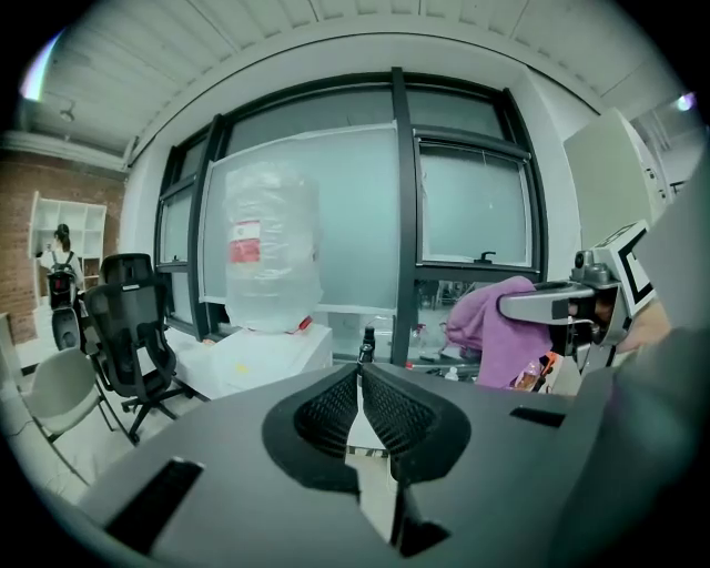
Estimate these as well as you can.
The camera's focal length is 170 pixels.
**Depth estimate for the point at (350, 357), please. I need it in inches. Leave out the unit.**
43

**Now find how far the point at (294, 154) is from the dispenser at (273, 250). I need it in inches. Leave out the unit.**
41

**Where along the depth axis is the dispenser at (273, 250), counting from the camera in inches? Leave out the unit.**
14

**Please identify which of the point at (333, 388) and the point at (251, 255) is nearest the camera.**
point at (333, 388)

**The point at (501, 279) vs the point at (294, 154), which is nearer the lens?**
point at (501, 279)

